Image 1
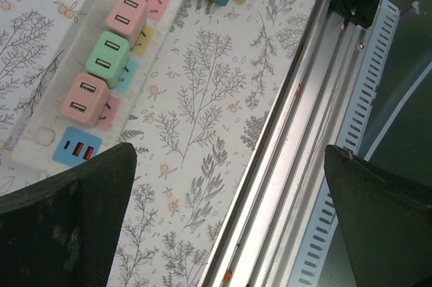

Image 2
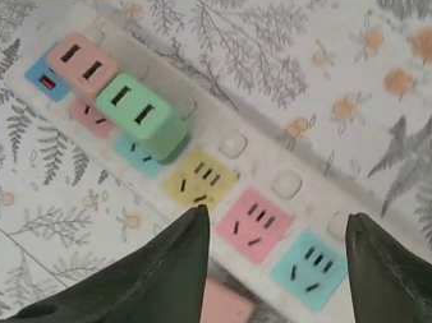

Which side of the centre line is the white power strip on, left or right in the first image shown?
left
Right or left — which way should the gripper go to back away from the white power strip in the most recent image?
left
